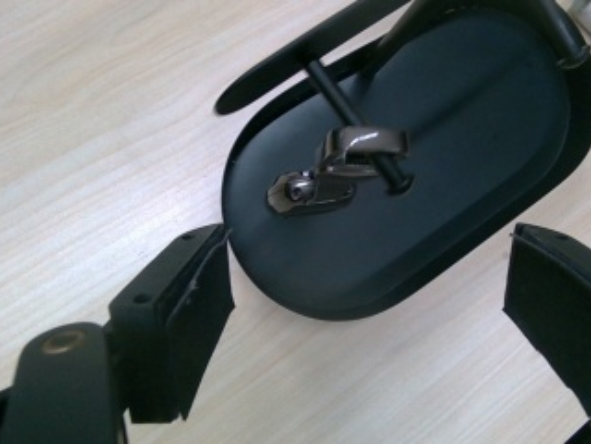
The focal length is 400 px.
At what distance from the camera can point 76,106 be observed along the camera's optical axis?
0.26m

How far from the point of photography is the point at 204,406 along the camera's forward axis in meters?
0.27

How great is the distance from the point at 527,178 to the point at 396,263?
126 mm

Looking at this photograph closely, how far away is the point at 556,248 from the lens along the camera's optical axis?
0.08 metres

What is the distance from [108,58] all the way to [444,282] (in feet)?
0.90

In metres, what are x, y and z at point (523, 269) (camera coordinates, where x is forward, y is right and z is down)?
(0.089, 0.053, 0.011)

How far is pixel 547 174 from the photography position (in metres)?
0.29

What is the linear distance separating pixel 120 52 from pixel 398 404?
303 millimetres

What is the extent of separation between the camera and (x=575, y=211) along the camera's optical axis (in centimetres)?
30.4

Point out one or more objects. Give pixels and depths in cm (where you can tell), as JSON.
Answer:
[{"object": "dark shiny metal clasp", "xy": [338, 167]}, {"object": "tray", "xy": [492, 139], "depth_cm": 29.5}]

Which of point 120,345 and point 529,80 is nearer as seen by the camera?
point 120,345

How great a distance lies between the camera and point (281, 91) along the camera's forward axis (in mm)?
270

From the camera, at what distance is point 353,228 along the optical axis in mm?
281

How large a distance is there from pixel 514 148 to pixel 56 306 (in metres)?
0.34

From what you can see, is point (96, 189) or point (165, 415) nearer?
point (165, 415)

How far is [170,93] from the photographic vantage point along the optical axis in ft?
0.88

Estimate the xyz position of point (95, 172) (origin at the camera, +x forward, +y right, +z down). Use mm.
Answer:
(262, -125, -31)
